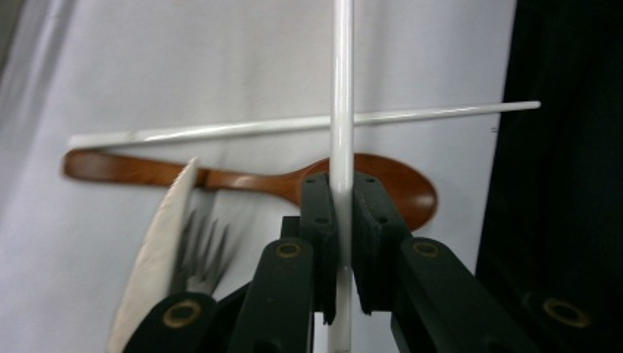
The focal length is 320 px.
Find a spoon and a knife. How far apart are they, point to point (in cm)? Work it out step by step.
Spoon: pixel (91, 165), depth: about 15.9 cm
Knife: pixel (152, 274), depth: about 14.1 cm
Gap in the image plane: about 6.3 cm
Depth gap = 15.9 - 14.1 = 1.8 cm
Distance = sqrt(gap in the image plane^2 + depth gap^2) = sqrt(6.3^2 + 1.8^2) = 6.6 cm
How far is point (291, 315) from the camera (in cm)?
5.3
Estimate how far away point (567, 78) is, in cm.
22.4
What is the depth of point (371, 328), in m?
0.159
